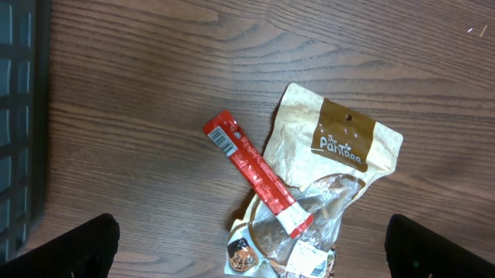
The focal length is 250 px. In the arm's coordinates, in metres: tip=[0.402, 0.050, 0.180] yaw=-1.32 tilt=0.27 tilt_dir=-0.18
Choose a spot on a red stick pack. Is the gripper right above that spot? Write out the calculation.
Red stick pack: at (222, 128)
Spot straight below the gripper: (228, 137)
Offset right in the picture ≈ -0.007 m
Offset up in the picture ≈ 0.009 m
Picture right, in the arm's axes = (cos(yaw), sin(yaw)) = (cos(-1.32), sin(-1.32)) = (0.248, -0.969)
Picture up, in the arm's axes = (-sin(yaw), cos(yaw)) = (0.969, 0.248)
Move = offset right · picture right + offset up · picture up = -0.007 · (0.248, -0.969) + 0.009 · (0.969, 0.248) = (0.007, 0.009) m
Goal = tip + move = (0.402, 0.050) + (0.007, 0.009) = (0.409, 0.059) m
Length of the move = √(0.007² + 0.009²) = 0.011 m
Lined up (within 0.02 m)? 0.011 < 0.02, so yes
